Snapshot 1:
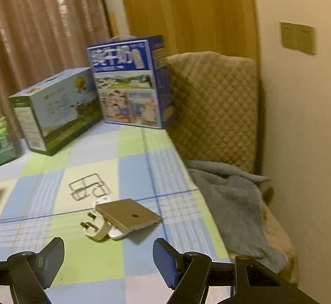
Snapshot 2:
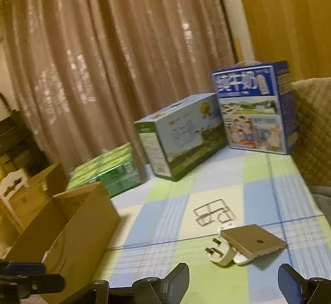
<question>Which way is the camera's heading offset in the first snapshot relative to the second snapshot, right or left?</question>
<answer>right</answer>
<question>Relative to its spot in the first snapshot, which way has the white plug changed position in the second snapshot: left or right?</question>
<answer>right</answer>
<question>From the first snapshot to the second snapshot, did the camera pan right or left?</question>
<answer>left</answer>
